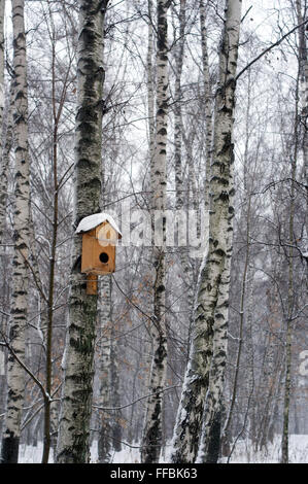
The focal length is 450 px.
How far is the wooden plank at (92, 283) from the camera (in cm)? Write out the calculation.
Edge pixels: (91, 273), (91, 295)
True span: about 13.7 cm
Span in pixels = 295 - 273 = 22 px
Depth = focal length * true span / span in pixels = 450 * 13.7 / 22 = 280.2 cm
